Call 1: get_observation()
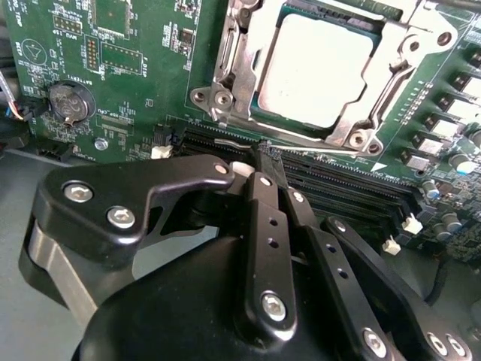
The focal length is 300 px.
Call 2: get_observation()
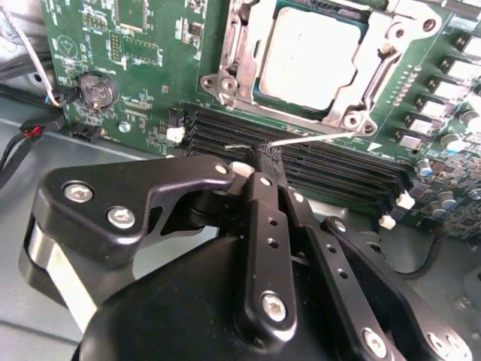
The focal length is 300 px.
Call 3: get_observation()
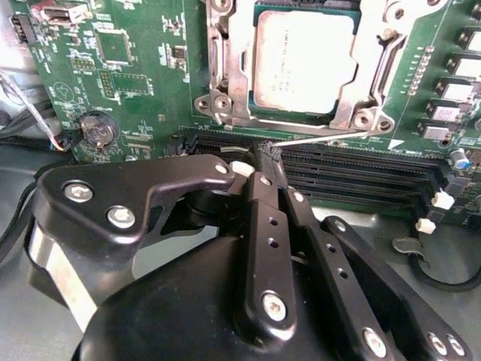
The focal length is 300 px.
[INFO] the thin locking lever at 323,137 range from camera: 15.6cm
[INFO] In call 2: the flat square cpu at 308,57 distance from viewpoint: 14.2cm
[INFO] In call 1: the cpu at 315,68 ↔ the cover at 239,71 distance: 3.3cm
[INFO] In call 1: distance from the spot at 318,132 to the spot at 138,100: 9.4cm
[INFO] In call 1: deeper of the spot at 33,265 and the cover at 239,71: The cover at 239,71
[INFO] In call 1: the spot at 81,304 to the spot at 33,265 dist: 2.5cm
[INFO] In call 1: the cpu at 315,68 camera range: 12.7cm
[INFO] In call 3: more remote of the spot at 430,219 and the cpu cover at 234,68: The spot at 430,219
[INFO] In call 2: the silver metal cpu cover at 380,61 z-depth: 13.8cm
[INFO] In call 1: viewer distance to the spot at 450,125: 13.6cm
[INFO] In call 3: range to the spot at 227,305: 6.7cm
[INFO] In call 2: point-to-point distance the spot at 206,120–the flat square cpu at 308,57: 7.0cm
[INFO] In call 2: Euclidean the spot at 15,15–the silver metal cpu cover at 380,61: 21.2cm
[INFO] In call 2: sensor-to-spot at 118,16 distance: 15.4cm
